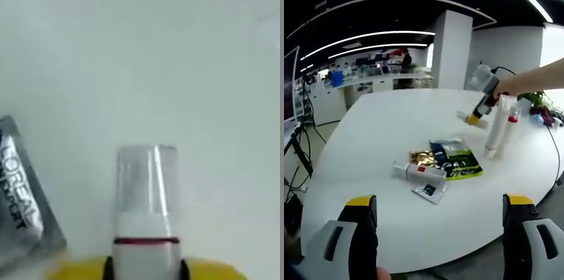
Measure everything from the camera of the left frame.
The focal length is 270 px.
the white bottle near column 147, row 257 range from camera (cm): 9.8
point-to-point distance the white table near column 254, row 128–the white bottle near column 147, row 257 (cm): 14.7
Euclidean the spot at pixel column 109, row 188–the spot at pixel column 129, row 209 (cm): 8.0
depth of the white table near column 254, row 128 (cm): 20.1
